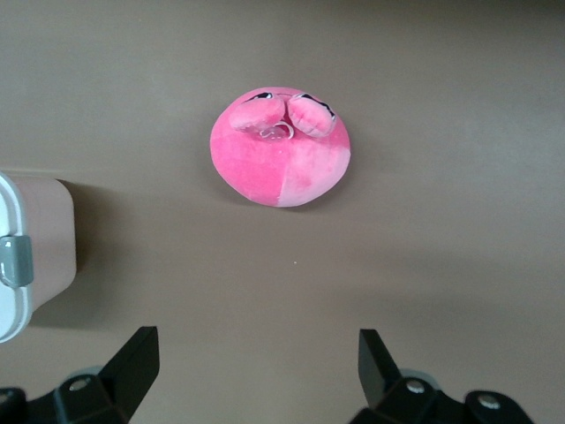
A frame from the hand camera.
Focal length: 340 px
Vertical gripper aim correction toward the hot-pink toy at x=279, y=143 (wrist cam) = Up
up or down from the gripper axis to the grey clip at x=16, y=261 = Down
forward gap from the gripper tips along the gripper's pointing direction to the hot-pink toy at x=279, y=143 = 255 millimeters
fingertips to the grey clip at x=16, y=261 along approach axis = 255 millimeters
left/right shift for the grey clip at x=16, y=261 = Left: 318 millimeters
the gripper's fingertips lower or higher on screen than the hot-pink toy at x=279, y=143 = Lower
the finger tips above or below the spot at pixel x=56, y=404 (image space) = Above
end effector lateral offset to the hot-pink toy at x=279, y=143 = Right: 7 millimeters
